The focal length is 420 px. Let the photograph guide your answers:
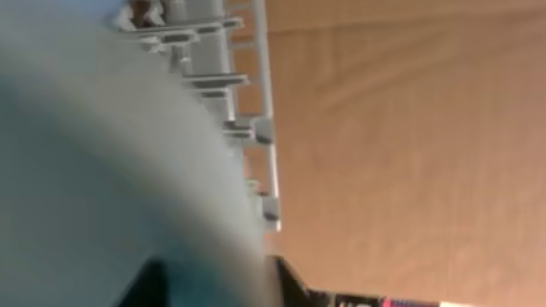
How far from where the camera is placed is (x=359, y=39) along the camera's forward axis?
1.727 feet

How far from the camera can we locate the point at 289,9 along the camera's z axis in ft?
1.74

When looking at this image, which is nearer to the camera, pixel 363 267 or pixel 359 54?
pixel 359 54

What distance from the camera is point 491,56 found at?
50.0 cm

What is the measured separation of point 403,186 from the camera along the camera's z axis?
23.43 inches

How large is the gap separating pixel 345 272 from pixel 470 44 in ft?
1.23

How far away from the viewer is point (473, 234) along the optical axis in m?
0.60

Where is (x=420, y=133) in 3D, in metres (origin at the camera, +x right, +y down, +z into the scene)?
(0.184, -0.026, 0.557)

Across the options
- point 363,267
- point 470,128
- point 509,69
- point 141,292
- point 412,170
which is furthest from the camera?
point 363,267

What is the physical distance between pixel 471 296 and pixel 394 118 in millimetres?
287

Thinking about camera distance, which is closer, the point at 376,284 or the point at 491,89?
the point at 491,89

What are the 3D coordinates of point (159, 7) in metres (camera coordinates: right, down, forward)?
(-0.105, -0.136, 0.374)

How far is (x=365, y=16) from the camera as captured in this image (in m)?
0.51

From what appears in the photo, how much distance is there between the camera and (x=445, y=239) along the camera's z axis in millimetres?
610

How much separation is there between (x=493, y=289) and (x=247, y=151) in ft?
1.33

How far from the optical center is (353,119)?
1.877 feet

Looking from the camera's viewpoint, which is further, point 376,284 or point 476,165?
point 376,284

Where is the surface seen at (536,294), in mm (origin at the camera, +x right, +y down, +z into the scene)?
(345, 186, 607)

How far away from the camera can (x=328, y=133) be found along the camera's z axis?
23.21 inches

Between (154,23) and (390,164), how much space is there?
0.36 m

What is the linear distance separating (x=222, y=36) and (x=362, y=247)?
0.39m

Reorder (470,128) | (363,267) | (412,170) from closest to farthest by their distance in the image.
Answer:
(470,128) < (412,170) < (363,267)

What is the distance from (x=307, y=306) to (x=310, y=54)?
504mm
